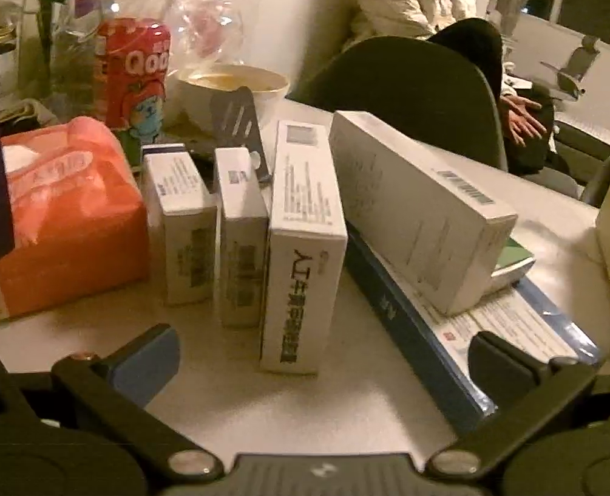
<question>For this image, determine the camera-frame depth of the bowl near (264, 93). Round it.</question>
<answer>In camera coordinates, the bowl near (264, 93) has a depth of 40 centimeters.</answer>
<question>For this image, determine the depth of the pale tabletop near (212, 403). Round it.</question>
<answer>In camera coordinates, the pale tabletop near (212, 403) has a depth of 19 centimeters.</answer>
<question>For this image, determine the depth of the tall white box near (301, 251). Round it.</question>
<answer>In camera coordinates, the tall white box near (301, 251) has a depth of 17 centimeters.</answer>
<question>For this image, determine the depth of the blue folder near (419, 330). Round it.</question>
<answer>In camera coordinates, the blue folder near (419, 330) has a depth of 22 centimeters.</answer>
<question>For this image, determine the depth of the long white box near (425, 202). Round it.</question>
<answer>In camera coordinates, the long white box near (425, 202) has a depth of 23 centimeters.</answer>
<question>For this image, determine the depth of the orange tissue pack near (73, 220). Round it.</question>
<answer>In camera coordinates, the orange tissue pack near (73, 220) has a depth of 20 centimeters.</answer>
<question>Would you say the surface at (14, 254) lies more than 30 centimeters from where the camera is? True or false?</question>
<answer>false</answer>
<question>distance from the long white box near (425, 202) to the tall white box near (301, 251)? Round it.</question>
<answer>The distance of the long white box near (425, 202) from the tall white box near (301, 251) is about 9 centimeters.</answer>
